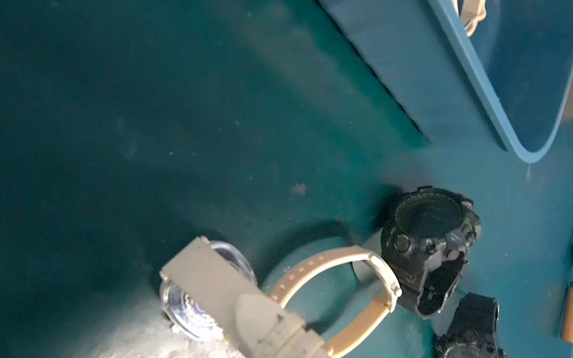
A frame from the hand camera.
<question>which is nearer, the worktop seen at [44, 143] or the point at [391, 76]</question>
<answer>The worktop seen at [44, 143], I think.</answer>
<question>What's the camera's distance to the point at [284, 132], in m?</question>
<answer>Its depth is about 0.150 m.</answer>
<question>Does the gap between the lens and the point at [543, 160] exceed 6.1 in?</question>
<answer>Yes</answer>
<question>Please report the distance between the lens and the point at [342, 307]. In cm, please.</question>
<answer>Close to 17.7 cm.</answer>
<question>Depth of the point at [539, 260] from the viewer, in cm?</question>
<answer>Its depth is about 34.5 cm.</answer>
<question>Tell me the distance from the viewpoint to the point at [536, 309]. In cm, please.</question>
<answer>35.4 cm from the camera.</answer>
